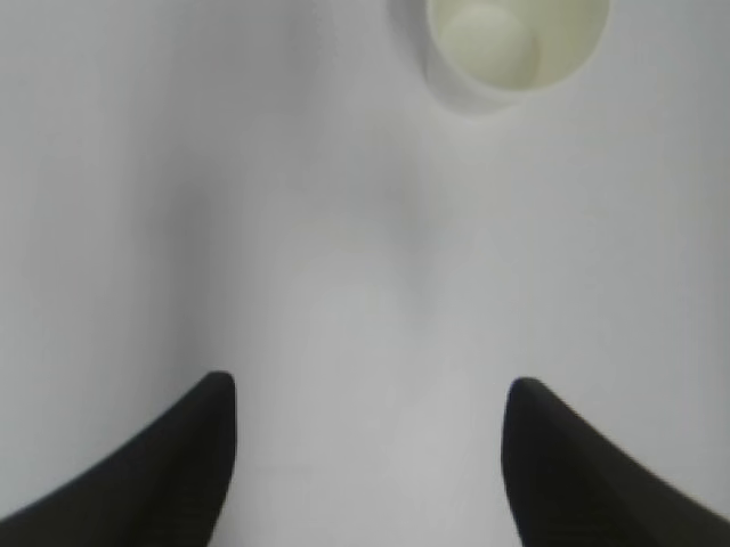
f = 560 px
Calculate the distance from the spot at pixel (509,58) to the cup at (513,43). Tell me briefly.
roughly 0.8 centimeters

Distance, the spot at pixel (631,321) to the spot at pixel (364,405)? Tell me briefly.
Around 15.4 centimeters.

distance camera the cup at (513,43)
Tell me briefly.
Estimated at 31.1 centimeters.

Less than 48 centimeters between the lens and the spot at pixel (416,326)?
Yes

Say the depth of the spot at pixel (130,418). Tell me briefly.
About 31.2 centimeters.

